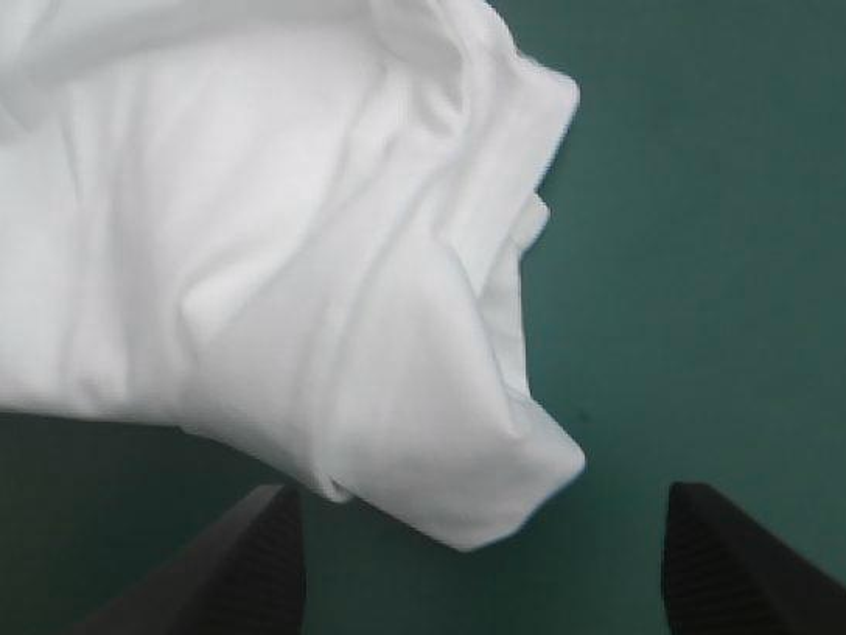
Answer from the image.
### How far does the arm still need to advance before the fingertips are even with the T-shirt at (x=254, y=234)? Measure in millimetres. Just the number.
138

### Using the camera on the wrist, should the hand be nudged up or down to point right at the T-shirt at (x=254, y=234)?
up

### For the T-shirt at (x=254, y=234), what's the left/right correction for the gripper? Measure in millimetres. Just the number. Positive means right.
-70

